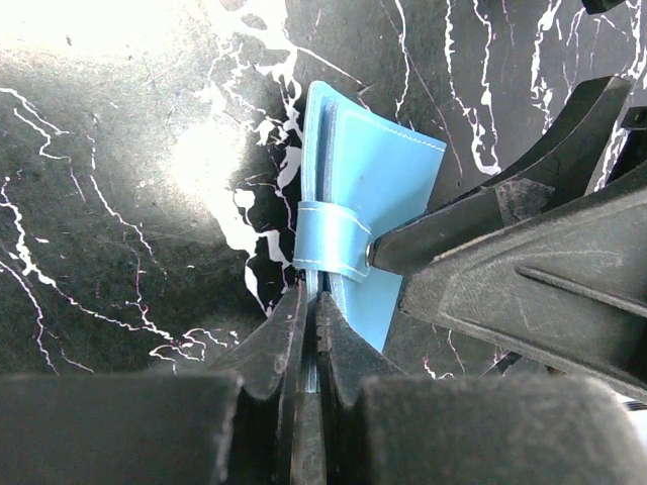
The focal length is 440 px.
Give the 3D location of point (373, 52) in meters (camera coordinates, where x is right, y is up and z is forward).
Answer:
(0.020, 0.075, 0.173)

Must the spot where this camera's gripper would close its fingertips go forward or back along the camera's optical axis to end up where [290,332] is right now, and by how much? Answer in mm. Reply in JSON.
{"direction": "back", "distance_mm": 46}

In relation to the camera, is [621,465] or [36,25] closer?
[621,465]

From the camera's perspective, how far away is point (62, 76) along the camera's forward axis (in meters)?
0.119

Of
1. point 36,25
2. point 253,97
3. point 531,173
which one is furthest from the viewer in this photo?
point 531,173

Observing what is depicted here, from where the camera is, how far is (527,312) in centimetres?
13.2

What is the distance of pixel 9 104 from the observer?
11.4 centimetres

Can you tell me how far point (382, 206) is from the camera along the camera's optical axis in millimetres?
177

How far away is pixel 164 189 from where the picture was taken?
0.469ft

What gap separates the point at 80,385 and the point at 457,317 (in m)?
0.116

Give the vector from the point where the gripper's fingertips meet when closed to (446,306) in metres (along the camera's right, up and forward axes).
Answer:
(0.041, 0.000, -0.018)

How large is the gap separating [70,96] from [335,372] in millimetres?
106

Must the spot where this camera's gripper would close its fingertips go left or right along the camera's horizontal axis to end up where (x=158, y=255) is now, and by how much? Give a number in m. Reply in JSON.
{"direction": "left", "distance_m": 0.052}

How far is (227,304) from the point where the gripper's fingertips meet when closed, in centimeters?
3.7

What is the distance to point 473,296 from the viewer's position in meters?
0.131

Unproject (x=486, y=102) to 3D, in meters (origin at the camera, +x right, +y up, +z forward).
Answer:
(0.081, 0.069, 0.218)

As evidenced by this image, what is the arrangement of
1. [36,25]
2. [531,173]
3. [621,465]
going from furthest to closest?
[531,173]
[36,25]
[621,465]

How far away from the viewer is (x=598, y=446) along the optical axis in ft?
0.101

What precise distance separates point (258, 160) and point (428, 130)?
0.281 ft

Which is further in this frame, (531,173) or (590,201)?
(531,173)

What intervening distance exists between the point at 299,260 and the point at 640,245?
10.2 cm

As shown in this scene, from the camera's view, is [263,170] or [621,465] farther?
[263,170]

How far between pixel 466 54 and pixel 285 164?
10.4 cm

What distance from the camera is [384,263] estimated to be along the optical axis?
0.165 metres

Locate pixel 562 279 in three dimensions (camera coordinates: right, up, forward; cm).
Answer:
(7.0, -1.1, 12.8)

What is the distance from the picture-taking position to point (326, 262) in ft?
0.479

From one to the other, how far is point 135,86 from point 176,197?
1.43 inches
